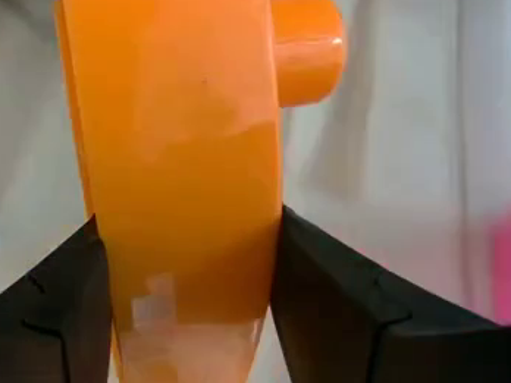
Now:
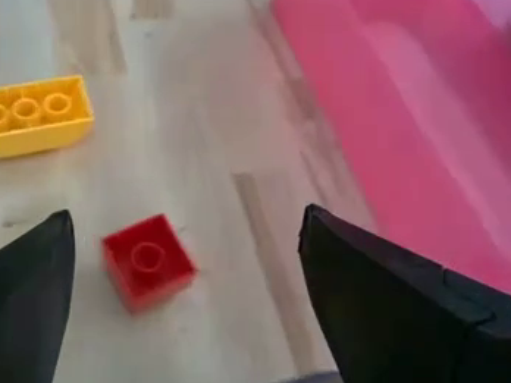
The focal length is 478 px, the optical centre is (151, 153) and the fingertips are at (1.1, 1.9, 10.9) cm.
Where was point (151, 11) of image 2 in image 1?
[334, 182]
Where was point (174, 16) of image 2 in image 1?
[359, 200]
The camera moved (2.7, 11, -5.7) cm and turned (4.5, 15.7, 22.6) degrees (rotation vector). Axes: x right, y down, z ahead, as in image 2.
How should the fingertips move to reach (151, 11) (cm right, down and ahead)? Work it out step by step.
Same point in image 1: (334, 182)
Lens distortion: small
Corrected for the turn = (334, 182) rotated by (-4.5, -15.7, -22.6) degrees = (203, 172)
Shift in y = 172 − 11 = 161 px
Pixels from centre = 172 − 153 = 19 px
Depth = (focal length × move down − pixels from centre × move ahead) / shift = (478 × 11 − 19 × (-5.7)) / 161 = (5258 − (-108.3)) / 161 = 5366.3 / 161 = 33.3 cm
Right of the camera = (x − centre x) × depth / focal length = (151 − 151) × 33.3 / 478 = 0.0 cm
Down from the camera = (y − centre y) × depth / focal length = (11 − 153) × 33.3 / 478 = -9.9 cm
From the fingertips = (right, down, depth) − fingertips = (0.0, -9.9, 33.3) − (1.1, 1.9, 10.9) = (-1.1, -11.8, 22.4) cm
Would closing now pinch that exact spot? no
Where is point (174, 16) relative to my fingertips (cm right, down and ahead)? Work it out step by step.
Same point in image 1: (359, 200)
Lens distortion: small
Corrected for the turn = (359, 200) rotated by (-4.5, -15.7, -22.6) degrees = (229, 179)
Shift in y = 179 − 16 = 163 px
Pixels from centre = 179 − 153 = 26 px
Depth = (focal length × move down − pixels from centre × move ahead) / shift = (478 × 11 − 26 × (-5.7)) / 163 = (5258 − (-148.2)) / 163 = 5406.2 / 163 = 33.2 cm
Right of the camera = (x − centre x) × depth / focal length = (174 − 151) × 33.2 / 478 = 1.6 cm
Down from the camera = (y − centre y) × depth / focal length = (16 − 153) × 33.2 / 478 = -9.5 cm
From the fingertips = (right, down, depth) − fingertips = (1.6, -9.5, 33.2) − (1.1, 1.9, 10.9) = (0.5, -11.4, 22.3) cm
Would closing now pinch that exact spot? no
